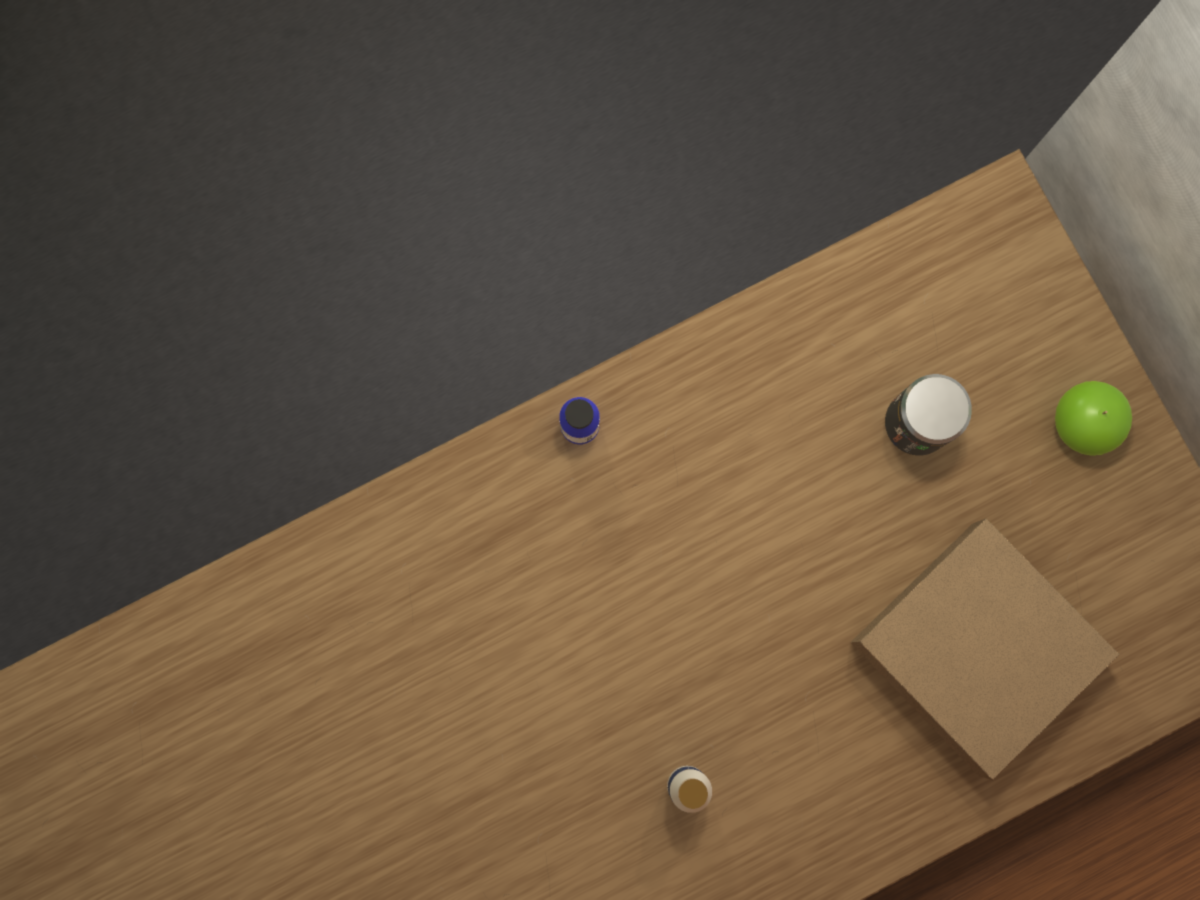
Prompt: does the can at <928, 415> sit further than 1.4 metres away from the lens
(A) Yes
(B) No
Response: A

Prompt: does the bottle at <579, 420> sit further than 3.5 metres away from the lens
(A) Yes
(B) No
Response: B

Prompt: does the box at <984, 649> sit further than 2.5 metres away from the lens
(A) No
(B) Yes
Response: A

